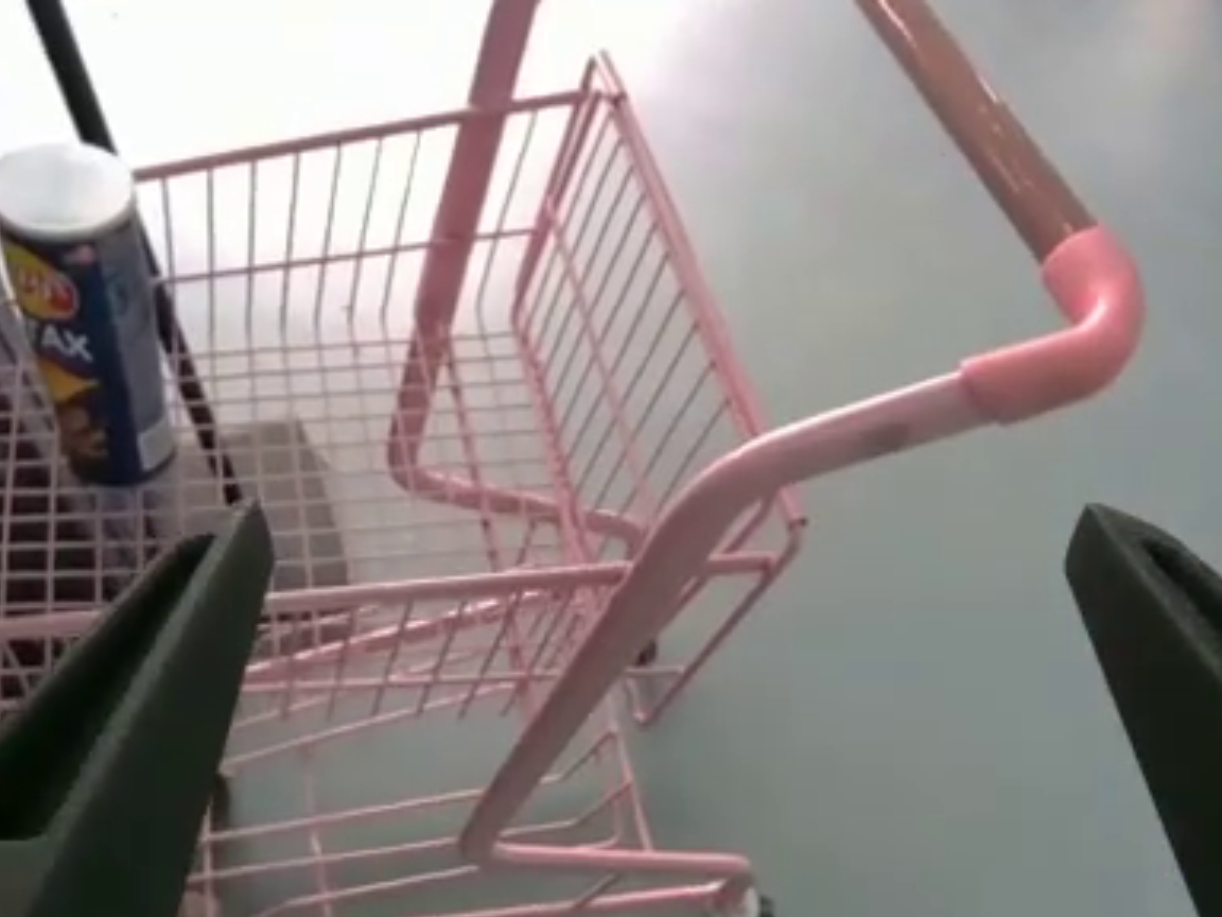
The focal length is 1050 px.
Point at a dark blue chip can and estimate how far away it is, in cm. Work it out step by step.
Location: (81, 313)
Endpoints: (30, 326), (154, 298)
Size in the image = sqrt((154 - 30)**2 + (326 - 298)**2) = 127 px
Physical size ~ 6.5 cm
Depth = focal length * physical size / size in the image = 1050 * 6.5 / 127 = 53.7 cm
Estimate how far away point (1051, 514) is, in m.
1.48
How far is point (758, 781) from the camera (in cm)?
122.8
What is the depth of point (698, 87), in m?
1.99
